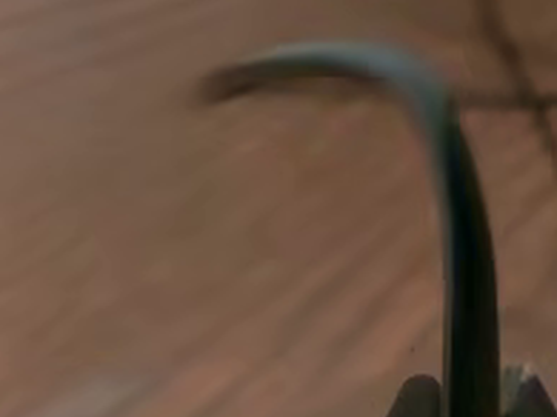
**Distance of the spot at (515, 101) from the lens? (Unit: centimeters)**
41.9 centimeters

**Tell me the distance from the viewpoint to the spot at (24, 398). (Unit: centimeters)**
42.3 centimeters

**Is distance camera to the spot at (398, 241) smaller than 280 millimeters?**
No

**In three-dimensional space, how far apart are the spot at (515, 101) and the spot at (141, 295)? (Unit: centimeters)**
18.9 centimeters

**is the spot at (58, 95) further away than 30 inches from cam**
No

